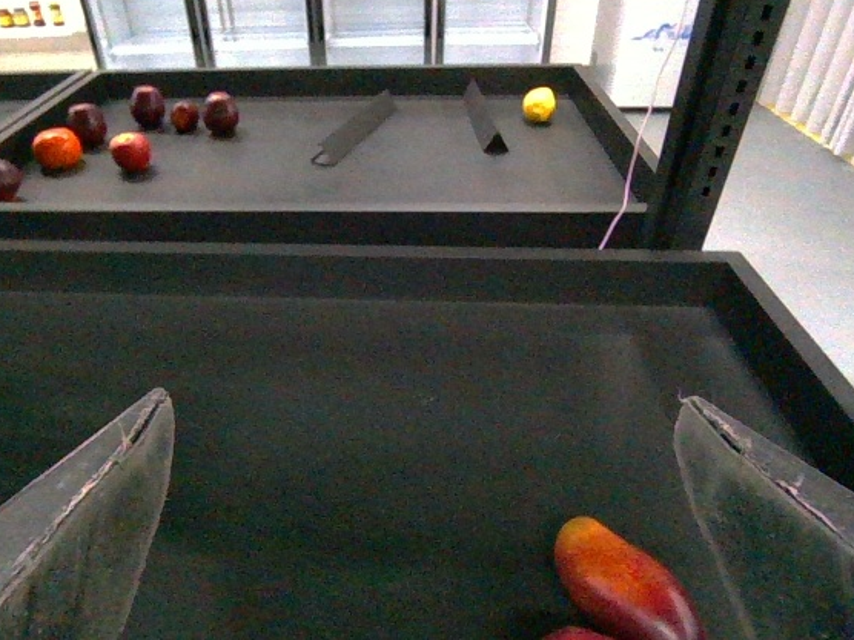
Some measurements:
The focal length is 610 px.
> What's the camera depth reading for the orange-red fruit?
The camera is 17.7 in from the orange-red fruit.
> Homework: in the wrist camera image, how far above or below the gripper axis is the orange-red fruit?
Around 13.7 in down, I think.
> Is the gripper currently to the right of the orange-red fruit, so that it must move left?
no
